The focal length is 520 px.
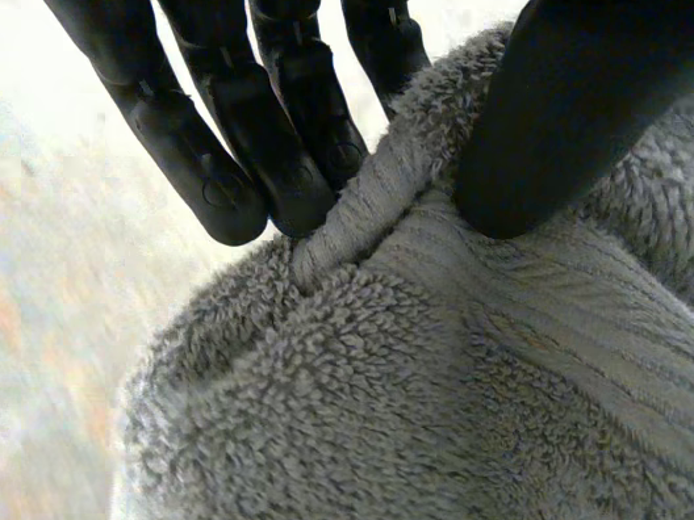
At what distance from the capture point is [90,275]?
1.796 feet

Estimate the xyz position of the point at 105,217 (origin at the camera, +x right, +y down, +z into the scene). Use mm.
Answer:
(-263, -47, 566)

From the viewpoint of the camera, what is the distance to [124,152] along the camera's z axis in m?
0.59

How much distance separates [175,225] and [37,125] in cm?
20.3

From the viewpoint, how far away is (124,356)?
523 mm

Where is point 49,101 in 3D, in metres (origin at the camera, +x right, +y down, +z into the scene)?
(-0.345, -0.184, 0.597)

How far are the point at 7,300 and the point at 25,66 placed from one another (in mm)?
282

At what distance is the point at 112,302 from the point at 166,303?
5.6 cm

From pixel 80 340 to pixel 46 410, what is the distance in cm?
7.1

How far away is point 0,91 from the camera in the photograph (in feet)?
1.97

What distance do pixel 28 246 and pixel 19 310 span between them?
7.0 cm

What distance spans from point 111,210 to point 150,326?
0.14 metres

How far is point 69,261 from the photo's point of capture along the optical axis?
55.1 cm

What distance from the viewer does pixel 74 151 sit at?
1.910 ft

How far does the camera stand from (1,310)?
53.4 centimetres

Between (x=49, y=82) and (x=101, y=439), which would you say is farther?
(x=49, y=82)

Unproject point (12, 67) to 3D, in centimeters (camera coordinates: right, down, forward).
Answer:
(-39.6, -22.8, 60.7)

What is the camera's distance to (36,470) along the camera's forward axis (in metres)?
0.49

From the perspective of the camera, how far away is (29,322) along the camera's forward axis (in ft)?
1.74

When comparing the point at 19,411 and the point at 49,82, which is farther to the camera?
the point at 49,82
